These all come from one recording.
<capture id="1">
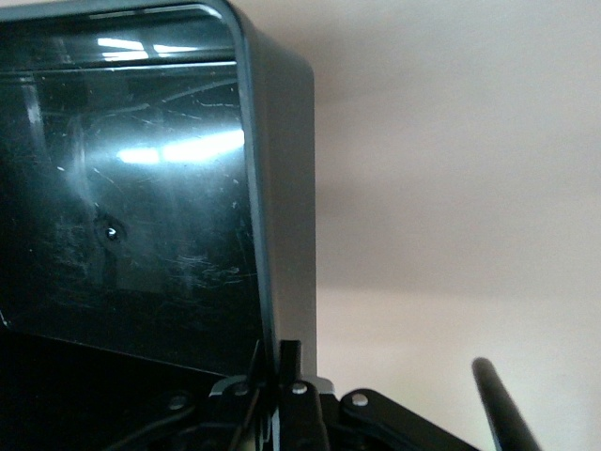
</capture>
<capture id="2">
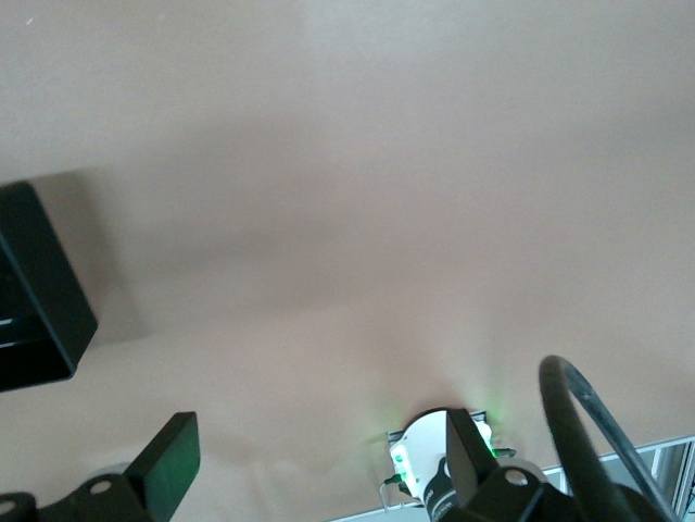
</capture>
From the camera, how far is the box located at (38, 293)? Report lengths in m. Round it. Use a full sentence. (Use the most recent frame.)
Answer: The z-distance from the camera to the box located at (38, 293) is 0.47 m.
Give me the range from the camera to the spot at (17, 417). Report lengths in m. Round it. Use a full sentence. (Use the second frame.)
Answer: The range from the camera to the spot at (17, 417) is 0.66 m.
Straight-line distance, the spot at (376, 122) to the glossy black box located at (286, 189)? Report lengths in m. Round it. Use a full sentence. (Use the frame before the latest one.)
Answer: The direct distance between the spot at (376, 122) and the glossy black box located at (286, 189) works out to 0.16 m.
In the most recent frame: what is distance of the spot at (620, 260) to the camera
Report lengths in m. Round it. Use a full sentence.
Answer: The spot at (620, 260) lies at roughly 0.66 m from the camera.
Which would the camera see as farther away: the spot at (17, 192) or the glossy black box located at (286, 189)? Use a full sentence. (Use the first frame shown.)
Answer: Out of the spot at (17, 192) and the glossy black box located at (286, 189), the one further from the camera is the spot at (17, 192).
